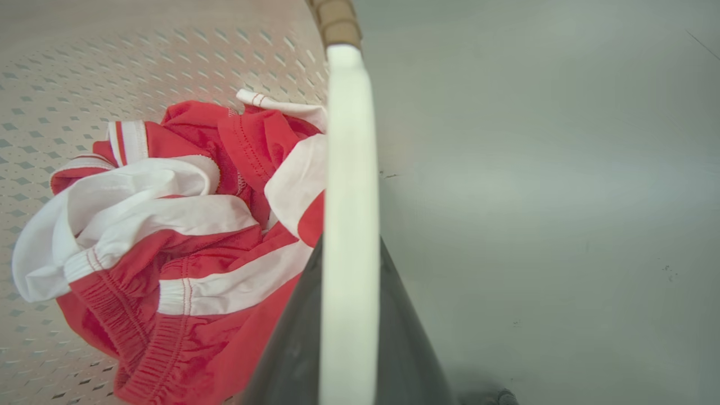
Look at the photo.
At what distance from the camera does the spot at pixel [289, 143] appear? [millimeters]

Approximately 171 millimeters.

